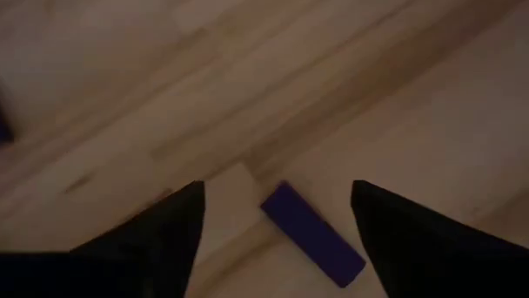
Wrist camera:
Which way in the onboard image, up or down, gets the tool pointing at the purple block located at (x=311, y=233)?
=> down
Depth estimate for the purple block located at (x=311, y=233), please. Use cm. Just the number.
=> 17.9
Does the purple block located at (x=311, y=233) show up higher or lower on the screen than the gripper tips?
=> lower
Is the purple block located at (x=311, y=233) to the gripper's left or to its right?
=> right
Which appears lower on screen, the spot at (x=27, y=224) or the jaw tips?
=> the spot at (x=27, y=224)
